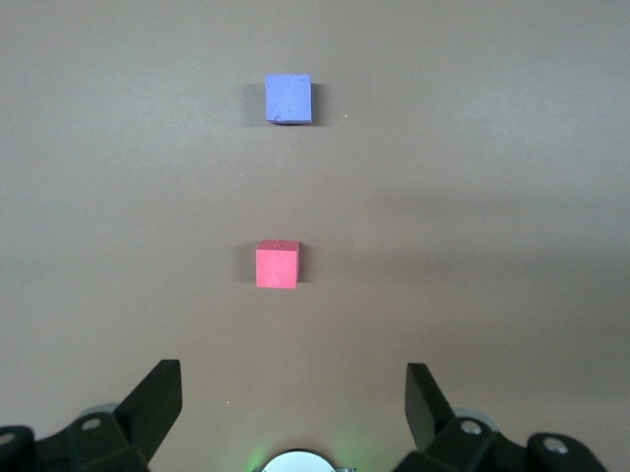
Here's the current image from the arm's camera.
Input: From the camera's view, which side of the gripper is the pinkish-red cube at (279, 265) on, right or left?
Output: left
Input: Suppose the image is a map with north at the bottom. Is the purple-blue cube at (288, 97) north of the pinkish-red cube at (279, 265)?
Output: no
